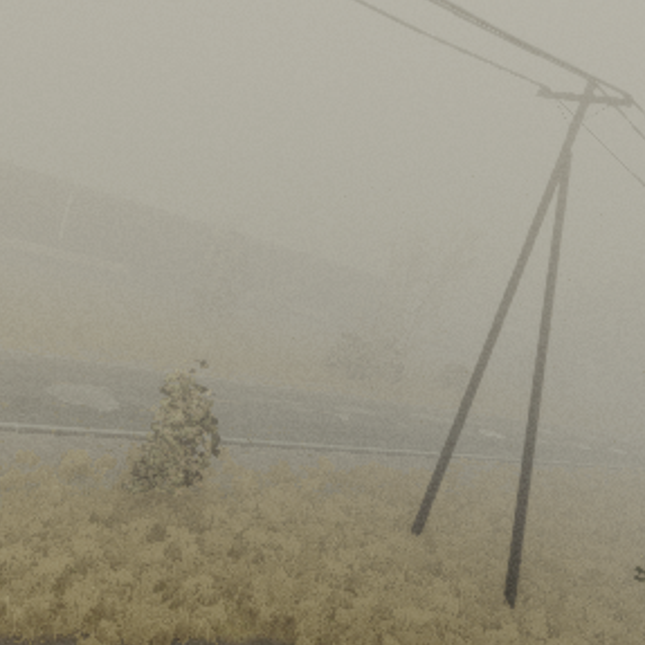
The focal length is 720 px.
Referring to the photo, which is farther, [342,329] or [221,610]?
[342,329]

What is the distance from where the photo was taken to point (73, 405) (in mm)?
21229

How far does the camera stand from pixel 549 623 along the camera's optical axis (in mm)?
15539

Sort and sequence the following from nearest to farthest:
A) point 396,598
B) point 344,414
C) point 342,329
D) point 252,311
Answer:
point 396,598 < point 344,414 < point 252,311 < point 342,329

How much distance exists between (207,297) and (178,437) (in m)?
27.2

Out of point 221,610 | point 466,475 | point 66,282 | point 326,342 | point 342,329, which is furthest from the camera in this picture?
point 342,329

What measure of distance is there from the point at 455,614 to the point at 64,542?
308 inches

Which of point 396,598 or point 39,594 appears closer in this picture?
point 39,594

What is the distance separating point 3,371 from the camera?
22457 millimetres

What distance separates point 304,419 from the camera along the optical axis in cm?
2709

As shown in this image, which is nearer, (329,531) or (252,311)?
(329,531)

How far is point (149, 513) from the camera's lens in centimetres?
1557

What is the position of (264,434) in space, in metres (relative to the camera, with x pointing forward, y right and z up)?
(23.83, -1.80, -3.80)

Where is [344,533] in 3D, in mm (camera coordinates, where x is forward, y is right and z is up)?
(17510, 613, -5280)

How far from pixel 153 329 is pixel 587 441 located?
25.4 m

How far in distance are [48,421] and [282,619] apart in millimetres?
9537

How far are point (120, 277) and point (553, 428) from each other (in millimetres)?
28523

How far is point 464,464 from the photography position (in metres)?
28.3
